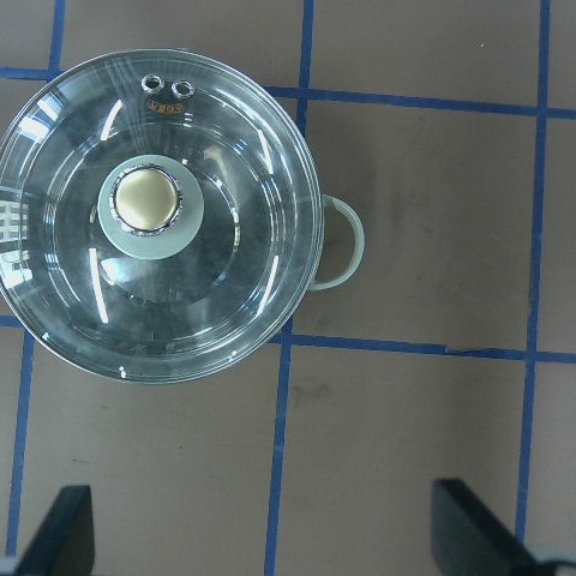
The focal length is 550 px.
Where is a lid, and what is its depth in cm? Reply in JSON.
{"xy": [154, 213], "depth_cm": 33.5}
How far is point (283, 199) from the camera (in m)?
0.428
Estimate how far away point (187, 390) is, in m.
0.526
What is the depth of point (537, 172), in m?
0.537
